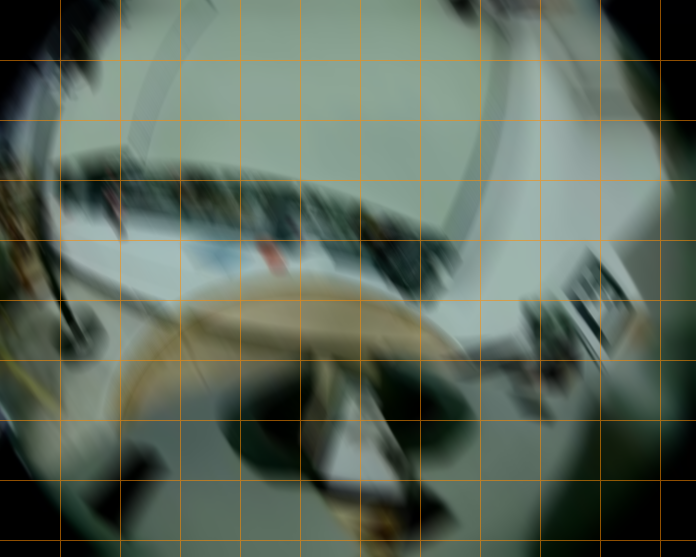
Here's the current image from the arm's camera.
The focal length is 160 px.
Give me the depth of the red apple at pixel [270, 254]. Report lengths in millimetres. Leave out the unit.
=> 557
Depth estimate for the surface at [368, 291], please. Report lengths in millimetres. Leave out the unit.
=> 661
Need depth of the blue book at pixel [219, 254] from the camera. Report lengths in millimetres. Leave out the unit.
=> 512
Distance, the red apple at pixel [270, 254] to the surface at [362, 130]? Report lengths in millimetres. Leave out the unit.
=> 611
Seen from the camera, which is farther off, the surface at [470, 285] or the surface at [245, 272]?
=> surface at [470, 285]
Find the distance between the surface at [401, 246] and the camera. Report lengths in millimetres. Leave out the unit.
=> 759
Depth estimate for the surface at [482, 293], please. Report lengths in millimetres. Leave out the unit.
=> 711
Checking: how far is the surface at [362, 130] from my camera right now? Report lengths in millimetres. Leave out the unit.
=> 524
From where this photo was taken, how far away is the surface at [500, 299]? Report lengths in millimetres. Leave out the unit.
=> 772
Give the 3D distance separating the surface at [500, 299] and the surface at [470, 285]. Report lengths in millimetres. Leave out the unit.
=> 328
